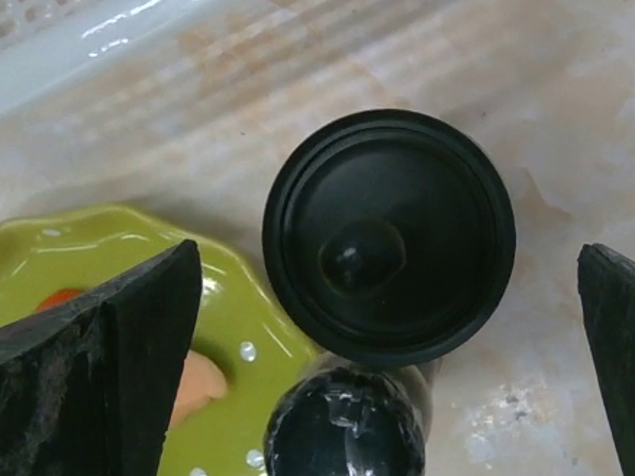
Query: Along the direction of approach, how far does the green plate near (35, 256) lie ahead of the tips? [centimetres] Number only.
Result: 6.1
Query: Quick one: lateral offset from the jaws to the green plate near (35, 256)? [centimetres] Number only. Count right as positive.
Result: -15.0
